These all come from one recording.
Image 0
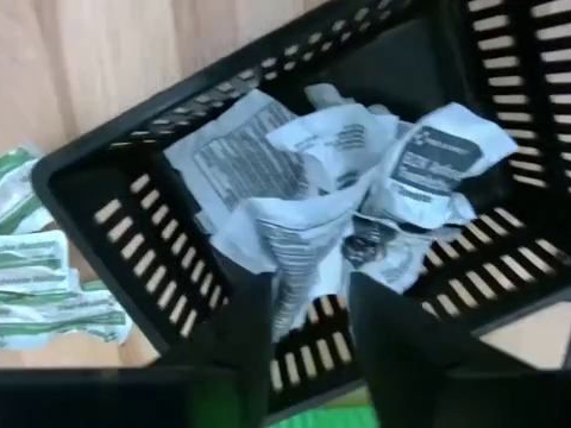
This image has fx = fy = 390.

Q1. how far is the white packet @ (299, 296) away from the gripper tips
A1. Approx. 1.4 cm.

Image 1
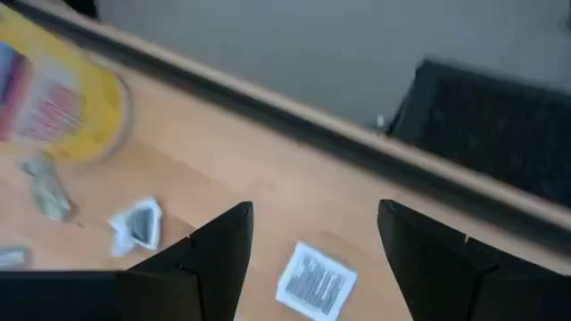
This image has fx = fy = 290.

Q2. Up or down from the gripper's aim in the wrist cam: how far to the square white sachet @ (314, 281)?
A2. 11.5 cm down.

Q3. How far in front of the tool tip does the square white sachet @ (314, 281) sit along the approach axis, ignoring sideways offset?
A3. Approx. 8.8 cm.

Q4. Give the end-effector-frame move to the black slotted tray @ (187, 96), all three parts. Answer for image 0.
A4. 3.2 cm to the left, 5.1 cm up, 0.4 cm forward.

